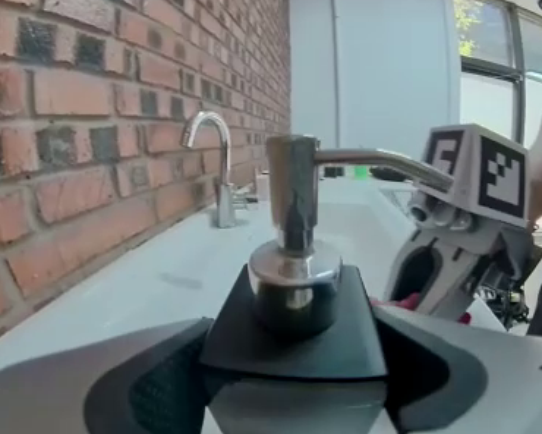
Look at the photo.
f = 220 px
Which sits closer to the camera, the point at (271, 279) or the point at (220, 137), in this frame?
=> The point at (271, 279).
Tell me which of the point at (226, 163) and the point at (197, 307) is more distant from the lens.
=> The point at (226, 163) is further.
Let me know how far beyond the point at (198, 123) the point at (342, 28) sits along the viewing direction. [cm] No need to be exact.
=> Approximately 105 centimetres.
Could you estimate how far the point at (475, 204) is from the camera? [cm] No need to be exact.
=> It's about 11 centimetres away.
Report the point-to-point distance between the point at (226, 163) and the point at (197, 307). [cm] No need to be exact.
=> Roughly 33 centimetres in a straight line.
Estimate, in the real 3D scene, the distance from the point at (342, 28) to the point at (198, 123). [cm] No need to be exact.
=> It's about 191 centimetres.
